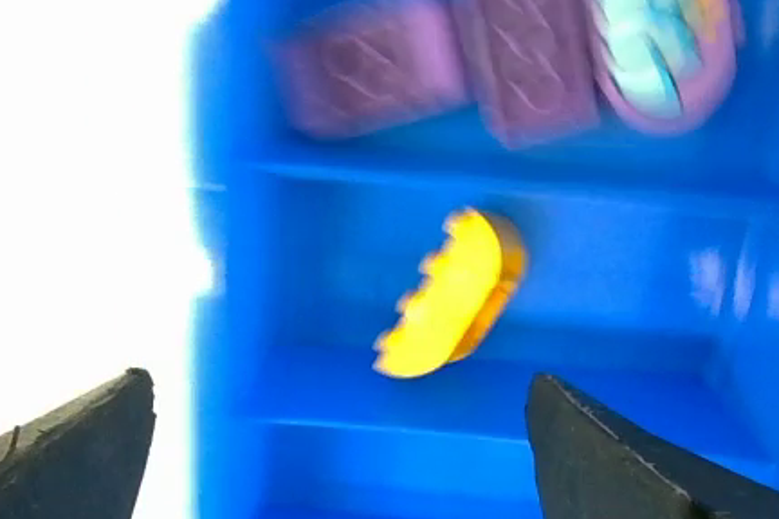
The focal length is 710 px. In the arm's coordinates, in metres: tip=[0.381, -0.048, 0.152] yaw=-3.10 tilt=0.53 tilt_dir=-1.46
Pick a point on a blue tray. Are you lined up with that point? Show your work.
Blue tray: at (727, 283)
Where the gripper would land: (367, 228)
Gap right in the picture: about 0.141 m
Gap up in the picture: about -0.022 m
Picture right, in the arm's axes = (cos(yaw), sin(yaw)) = (cos(-3.10), sin(-3.10)) = (-0.999, -0.042)
Picture up, in the arm's axes = (-sin(yaw), cos(yaw)) = (0.042, -0.999)
Move = gap right * picture right + gap up * picture up = 0.141 * (-0.999, -0.042) + (-0.022) * (0.042, -0.999) = (-0.142, 0.016) m
Target = tip + move = (0.381, -0.048) + (-0.142, 0.016) = (0.239, -0.032) m
Distance to move = sqrt((-0.142)^2 + 0.016^2) = 0.143 m
Lined up (within 0.02 m)? 0.143 >= 0.02, so no
